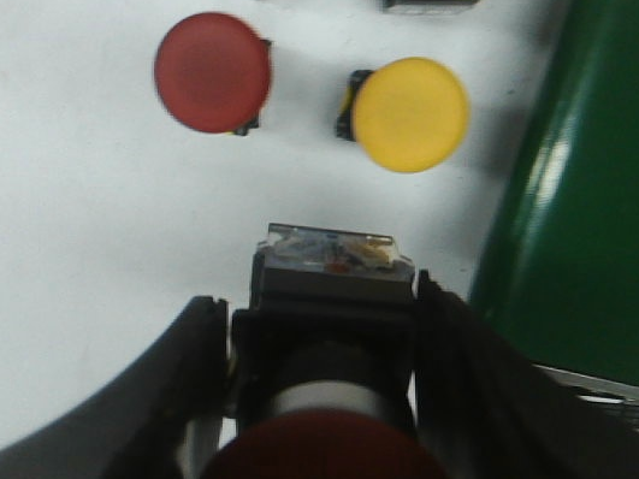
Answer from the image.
How about the red button near (212, 63), does it exceed 92 mm across?
nope

